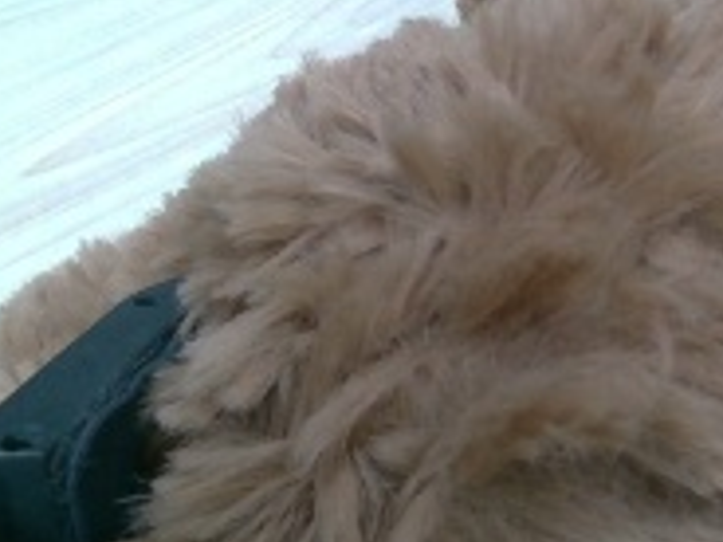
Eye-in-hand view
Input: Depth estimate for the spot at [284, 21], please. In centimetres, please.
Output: 26.6
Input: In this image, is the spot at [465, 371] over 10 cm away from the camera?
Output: no
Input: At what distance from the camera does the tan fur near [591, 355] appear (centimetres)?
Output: 6.3
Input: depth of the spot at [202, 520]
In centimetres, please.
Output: 6.8
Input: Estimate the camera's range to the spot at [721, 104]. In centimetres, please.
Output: 7.2
